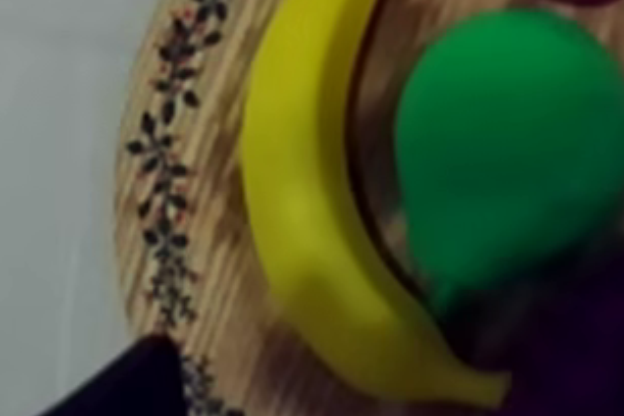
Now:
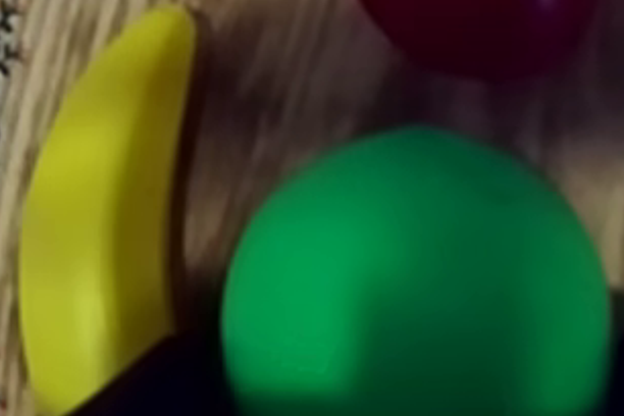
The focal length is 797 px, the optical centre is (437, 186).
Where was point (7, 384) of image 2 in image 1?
[199, 195]
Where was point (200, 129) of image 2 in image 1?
[381, 22]
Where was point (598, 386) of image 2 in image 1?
out of view
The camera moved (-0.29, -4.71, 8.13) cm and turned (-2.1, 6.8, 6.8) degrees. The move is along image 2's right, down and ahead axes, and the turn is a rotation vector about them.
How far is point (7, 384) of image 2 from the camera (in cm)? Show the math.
Match in image 1: (199, 195)
Lens distortion: too large to triangulate
Depth by eye ≈ 18.0 cm
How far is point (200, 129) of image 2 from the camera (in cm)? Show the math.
Match in image 1: (381, 22)
Lens distortion: too large to triangulate
Depth by eye ≈ 17.4 cm
